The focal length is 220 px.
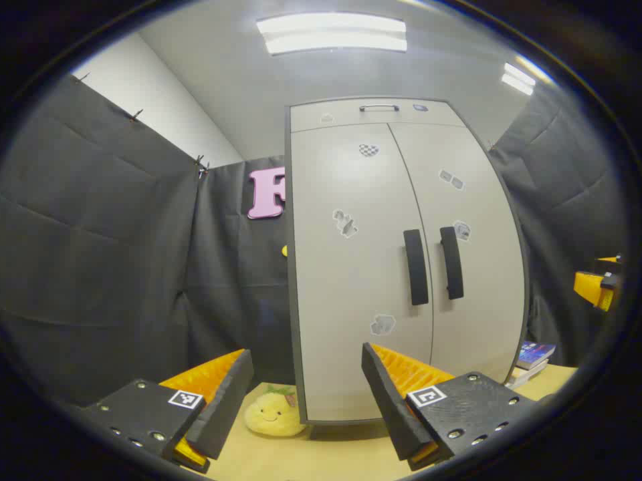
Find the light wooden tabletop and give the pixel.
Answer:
(332, 457)

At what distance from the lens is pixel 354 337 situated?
38.9 cm

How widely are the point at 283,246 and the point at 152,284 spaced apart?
0.656m

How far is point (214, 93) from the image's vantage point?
1565 mm

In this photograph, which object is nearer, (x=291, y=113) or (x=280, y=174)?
(x=291, y=113)

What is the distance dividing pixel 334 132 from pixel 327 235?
34.9cm

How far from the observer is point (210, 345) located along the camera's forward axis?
2.730 ft

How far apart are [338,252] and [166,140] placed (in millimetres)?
1189

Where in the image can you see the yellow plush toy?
[273, 414]

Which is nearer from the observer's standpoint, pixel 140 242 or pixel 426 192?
pixel 426 192

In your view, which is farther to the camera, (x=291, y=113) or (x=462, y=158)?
(x=291, y=113)

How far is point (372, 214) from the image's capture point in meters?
0.455

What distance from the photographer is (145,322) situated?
1.870 feet

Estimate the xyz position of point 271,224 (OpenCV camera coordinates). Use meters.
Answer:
(-0.258, -0.093, 1.086)

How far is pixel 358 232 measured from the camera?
44.8 centimetres

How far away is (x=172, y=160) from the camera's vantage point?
35.80 inches

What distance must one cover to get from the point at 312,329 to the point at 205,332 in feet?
2.528

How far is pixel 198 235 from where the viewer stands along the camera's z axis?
1.019 meters

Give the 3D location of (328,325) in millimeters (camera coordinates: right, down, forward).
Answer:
(18, 194, 401)
